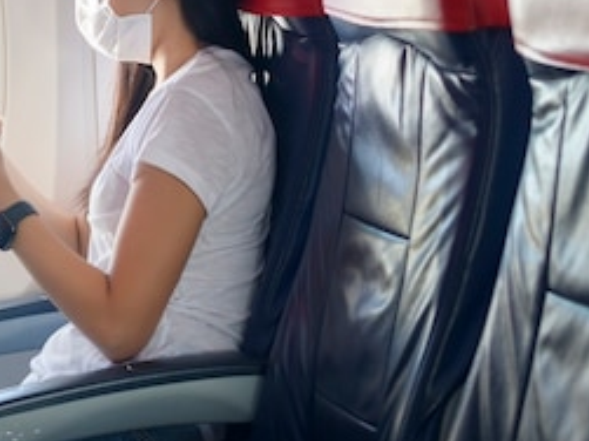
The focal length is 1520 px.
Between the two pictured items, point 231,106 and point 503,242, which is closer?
point 503,242

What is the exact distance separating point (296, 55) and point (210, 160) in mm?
255

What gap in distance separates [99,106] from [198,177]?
0.91 m

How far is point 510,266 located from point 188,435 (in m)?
0.87

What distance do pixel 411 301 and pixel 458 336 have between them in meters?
0.10

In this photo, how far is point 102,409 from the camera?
2354 mm

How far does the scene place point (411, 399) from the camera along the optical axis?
2.06 metres

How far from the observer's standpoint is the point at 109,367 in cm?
243

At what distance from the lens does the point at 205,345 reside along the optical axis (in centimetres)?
255

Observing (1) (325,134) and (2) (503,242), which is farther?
(1) (325,134)

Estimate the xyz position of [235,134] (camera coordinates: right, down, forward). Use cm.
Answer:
(-9, -14, 246)

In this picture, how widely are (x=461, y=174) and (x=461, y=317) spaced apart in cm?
19

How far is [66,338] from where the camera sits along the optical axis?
2.59 meters

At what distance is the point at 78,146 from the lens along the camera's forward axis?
3252mm

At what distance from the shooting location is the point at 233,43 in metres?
2.63

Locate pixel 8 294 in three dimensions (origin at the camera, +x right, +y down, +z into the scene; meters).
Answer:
(-0.61, 0.16, 3.28)

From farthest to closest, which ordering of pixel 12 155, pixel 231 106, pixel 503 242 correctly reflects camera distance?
1. pixel 12 155
2. pixel 231 106
3. pixel 503 242

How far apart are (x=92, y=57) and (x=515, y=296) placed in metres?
1.61

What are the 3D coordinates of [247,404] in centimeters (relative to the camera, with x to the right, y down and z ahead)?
(-8, 30, 247)

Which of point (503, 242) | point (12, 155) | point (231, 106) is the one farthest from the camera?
point (12, 155)

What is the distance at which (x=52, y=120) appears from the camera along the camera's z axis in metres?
3.21

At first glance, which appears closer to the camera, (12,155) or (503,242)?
(503,242)

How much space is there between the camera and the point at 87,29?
274cm
